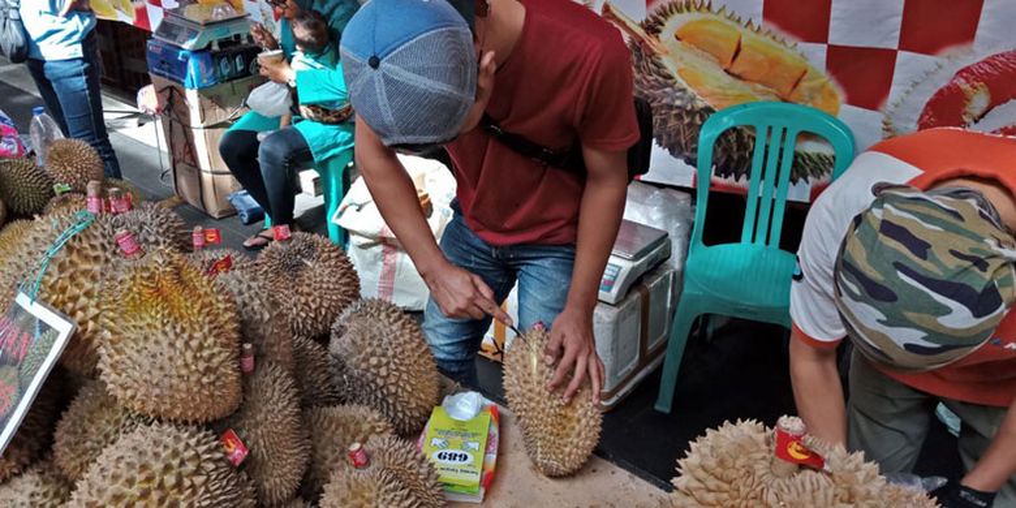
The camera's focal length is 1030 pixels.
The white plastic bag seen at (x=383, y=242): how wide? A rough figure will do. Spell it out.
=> Forty-two centimetres.
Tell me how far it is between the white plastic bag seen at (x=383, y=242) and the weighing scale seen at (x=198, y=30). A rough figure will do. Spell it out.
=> One hundred eight centimetres.
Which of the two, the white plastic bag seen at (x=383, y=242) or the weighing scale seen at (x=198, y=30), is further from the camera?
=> The weighing scale.
